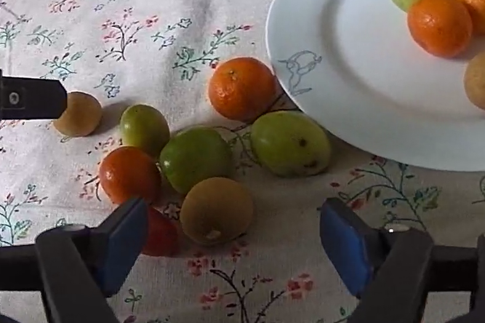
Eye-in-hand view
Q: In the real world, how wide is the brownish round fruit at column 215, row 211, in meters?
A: about 0.031 m
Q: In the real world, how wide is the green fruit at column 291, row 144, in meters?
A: about 0.034 m
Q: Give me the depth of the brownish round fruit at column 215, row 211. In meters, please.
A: about 0.179 m
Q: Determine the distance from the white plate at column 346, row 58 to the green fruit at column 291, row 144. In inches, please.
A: about 2.8 in
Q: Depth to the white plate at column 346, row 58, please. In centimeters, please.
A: about 23.5 cm
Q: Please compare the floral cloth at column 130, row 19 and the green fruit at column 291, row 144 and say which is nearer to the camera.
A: the green fruit
